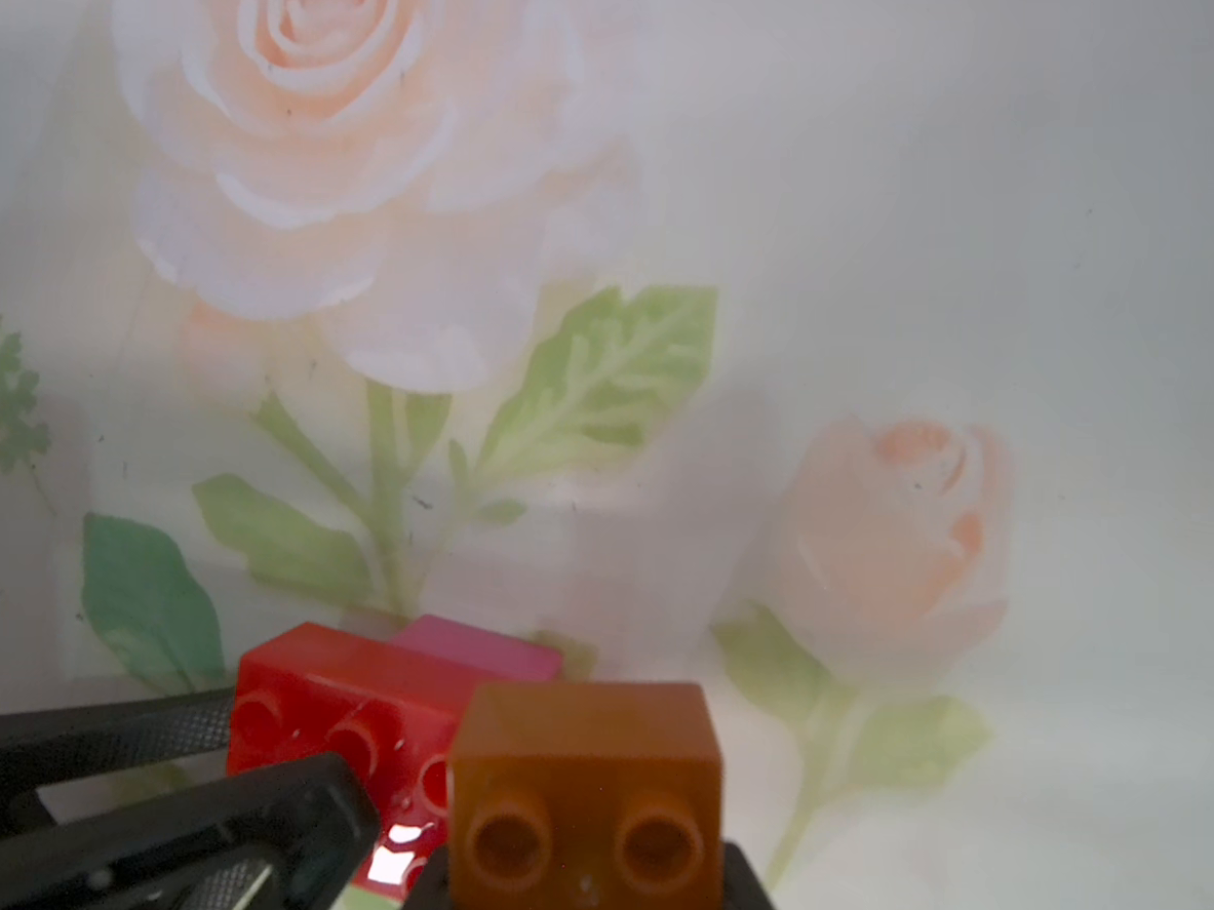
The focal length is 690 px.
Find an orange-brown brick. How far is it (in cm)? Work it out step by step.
Position in the image: (583, 765)
Edges: (452, 855), (720, 855)
Apparent size = 720 - 452 = 268 px
True size ≈ 3.0 cm
Depth = focal length * true size / apparent size = 690 * 3.0 / 268 = 7.7 cm
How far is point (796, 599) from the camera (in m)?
0.14
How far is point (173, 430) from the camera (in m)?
0.16
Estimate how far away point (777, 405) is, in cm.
13.5
